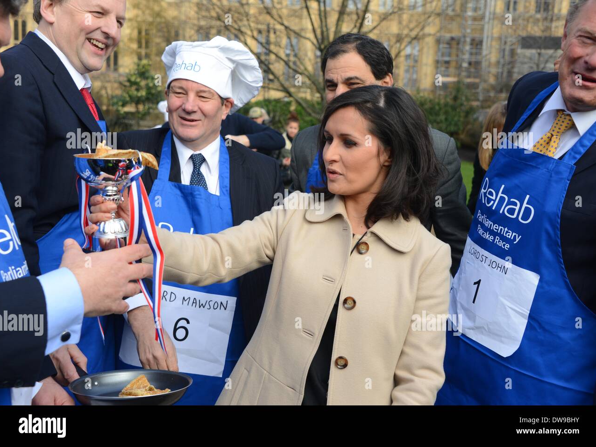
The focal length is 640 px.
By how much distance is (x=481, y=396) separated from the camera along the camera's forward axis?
8.42 ft

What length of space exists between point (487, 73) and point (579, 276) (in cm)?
2871

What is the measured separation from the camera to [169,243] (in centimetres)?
224

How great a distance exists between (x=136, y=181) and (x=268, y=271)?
1090 millimetres

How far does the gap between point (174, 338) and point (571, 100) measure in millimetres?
1935

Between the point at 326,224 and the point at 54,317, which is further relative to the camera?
the point at 326,224

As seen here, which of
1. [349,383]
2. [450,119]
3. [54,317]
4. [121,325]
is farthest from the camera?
[450,119]

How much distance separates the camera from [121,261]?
1.96 metres

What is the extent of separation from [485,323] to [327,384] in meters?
0.72

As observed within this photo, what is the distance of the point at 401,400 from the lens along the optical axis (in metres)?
2.18

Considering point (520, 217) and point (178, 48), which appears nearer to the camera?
point (520, 217)

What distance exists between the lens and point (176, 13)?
29602mm

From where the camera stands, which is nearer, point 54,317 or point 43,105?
point 54,317

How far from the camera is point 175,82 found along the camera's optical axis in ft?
10.6

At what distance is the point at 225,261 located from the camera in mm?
2373

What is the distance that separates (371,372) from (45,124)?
1.55 m

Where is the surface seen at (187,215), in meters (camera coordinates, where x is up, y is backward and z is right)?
(0.04, -3.02, -0.52)

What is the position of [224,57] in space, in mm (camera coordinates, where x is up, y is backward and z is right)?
(853, -3297, -375)

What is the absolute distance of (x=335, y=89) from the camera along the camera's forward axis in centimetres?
336

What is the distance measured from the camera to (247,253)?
7.86 feet

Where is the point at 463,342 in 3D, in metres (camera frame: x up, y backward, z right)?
(-0.49, -2.67, 0.69)

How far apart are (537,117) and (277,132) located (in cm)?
536

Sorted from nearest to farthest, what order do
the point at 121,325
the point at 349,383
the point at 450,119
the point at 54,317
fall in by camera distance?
the point at 54,317
the point at 349,383
the point at 121,325
the point at 450,119
